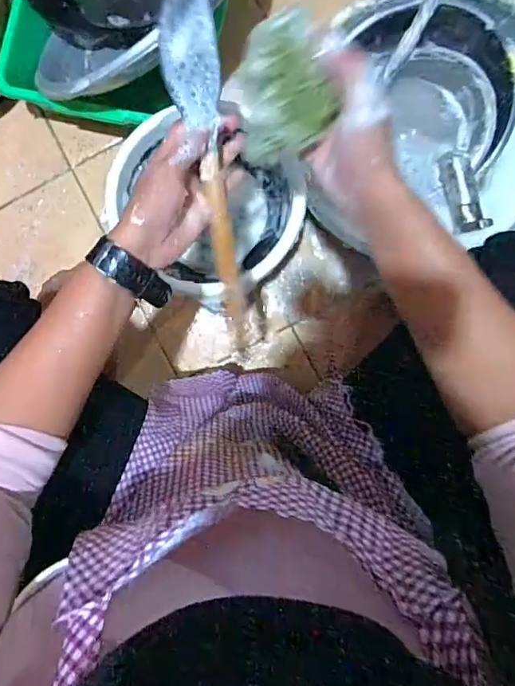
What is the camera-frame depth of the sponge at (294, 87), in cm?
35.2
